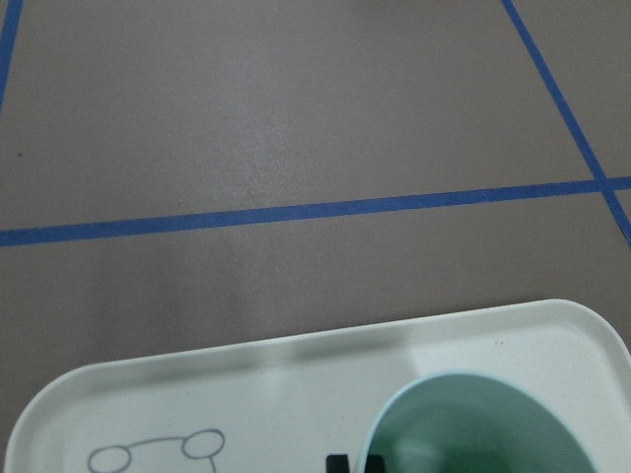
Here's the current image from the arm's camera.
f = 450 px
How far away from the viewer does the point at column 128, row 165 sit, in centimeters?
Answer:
27.9 cm.
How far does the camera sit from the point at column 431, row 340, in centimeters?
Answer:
24.9 cm.
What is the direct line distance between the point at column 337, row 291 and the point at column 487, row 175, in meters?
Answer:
0.138 m.
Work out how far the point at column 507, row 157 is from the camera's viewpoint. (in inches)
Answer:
12.6 in.
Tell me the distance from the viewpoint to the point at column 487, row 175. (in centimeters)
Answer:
31.1 cm.
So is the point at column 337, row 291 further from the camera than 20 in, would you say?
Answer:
No.
